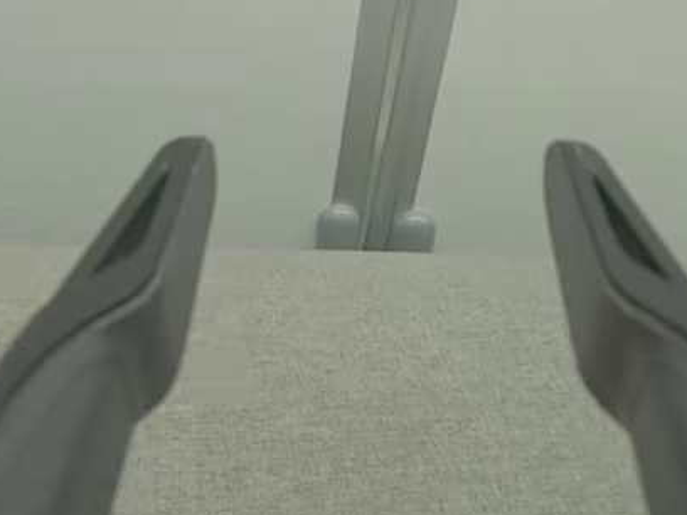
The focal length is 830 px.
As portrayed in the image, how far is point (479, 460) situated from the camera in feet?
1.058

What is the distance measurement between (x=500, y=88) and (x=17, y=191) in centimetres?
43.5

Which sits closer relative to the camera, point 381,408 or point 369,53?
point 381,408

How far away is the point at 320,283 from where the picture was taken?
0.428m

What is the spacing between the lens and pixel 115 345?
0.263ft

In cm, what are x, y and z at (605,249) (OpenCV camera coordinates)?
(2.8, -0.1, 8.9)

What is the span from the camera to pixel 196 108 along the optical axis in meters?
0.699

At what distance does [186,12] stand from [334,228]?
0.801ft

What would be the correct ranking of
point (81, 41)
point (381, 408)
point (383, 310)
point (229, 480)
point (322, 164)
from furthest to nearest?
point (322, 164) > point (81, 41) > point (383, 310) > point (381, 408) > point (229, 480)

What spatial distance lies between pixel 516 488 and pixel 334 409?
74mm

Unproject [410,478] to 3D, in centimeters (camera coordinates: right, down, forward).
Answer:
(2.4, 7.8, 31.1)

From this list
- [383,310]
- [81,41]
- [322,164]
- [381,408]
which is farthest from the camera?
[322,164]

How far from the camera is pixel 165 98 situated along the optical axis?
2.263 ft

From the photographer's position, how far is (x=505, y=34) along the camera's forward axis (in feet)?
2.300

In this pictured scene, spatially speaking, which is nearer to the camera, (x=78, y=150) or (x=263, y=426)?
(x=263, y=426)

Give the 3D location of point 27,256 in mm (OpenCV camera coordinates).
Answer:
(-162, -1, 428)

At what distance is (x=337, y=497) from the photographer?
0.300 m

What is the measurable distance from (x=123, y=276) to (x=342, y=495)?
0.231 meters

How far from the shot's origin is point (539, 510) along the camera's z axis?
307 millimetres

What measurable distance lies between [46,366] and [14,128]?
0.665 metres

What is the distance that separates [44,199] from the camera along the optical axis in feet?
2.368

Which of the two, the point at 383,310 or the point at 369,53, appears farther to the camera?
the point at 369,53

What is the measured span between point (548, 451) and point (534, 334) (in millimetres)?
84
